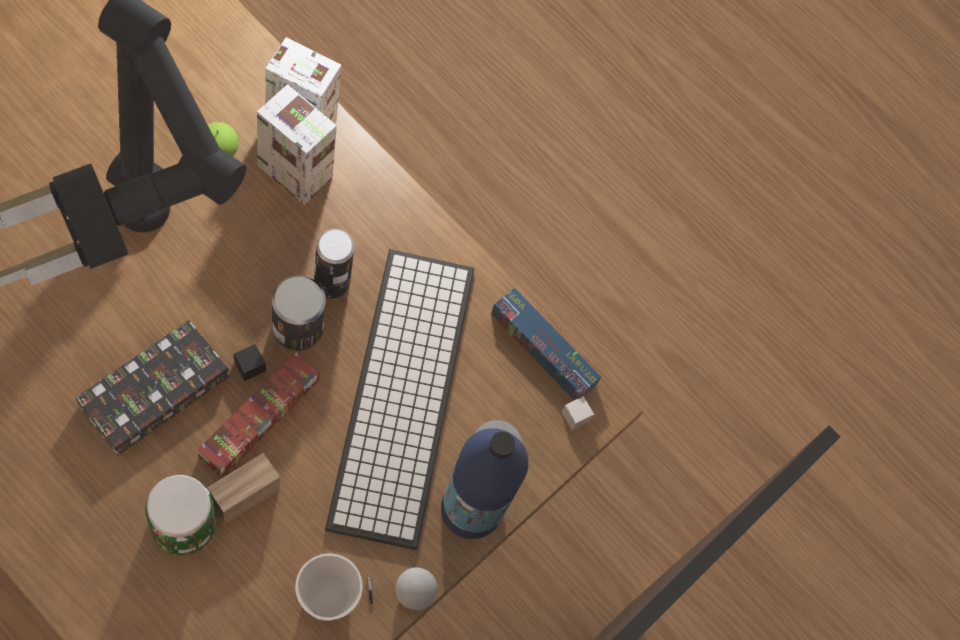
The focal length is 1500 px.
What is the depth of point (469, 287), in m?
2.22
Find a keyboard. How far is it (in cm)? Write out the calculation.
Position in the image: (401, 401)
Endpoints: (370, 540), (431, 258)
Apparent size = sqrt((431 - 370)^2 + (540 - 258)^2) = 289 px
Actual size ≈ 43.4 cm
Depth = focal length * actual size / apparent size = 1500 * 43.4 / 289 = 225.3 cm
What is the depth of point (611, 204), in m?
3.18
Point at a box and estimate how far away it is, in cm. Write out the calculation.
Position in the image: (258, 415)
Endpoints: (207, 465), (309, 363)
Apparent size = sqrt((309 - 207)^2 + (465 - 363)^2) = 144 px
Actual size ≈ 20.1 cm
Depth = focal length * actual size / apparent size = 1500 * 20.1 / 144 = 209.4 cm
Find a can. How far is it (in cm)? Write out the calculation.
Position in the image: (334, 262)
Endpoints: (315, 262), (351, 265)
Apparent size = sqrt((351 - 315)^2 + (265 - 262)^2) = 36 px
Actual size ≈ 5.2 cm
Depth = focal length * actual size / apparent size = 1500 * 5.2 / 36 = 216.7 cm
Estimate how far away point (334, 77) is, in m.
2.16
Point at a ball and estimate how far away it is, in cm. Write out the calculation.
Position in the image: (416, 588)
Endpoints: (395, 589), (437, 589)
Apparent size = 437 - 395 = 42 px
Actual size ≈ 5.6 cm
Depth = focal length * actual size / apparent size = 1500 * 5.6 / 42 = 200.0 cm
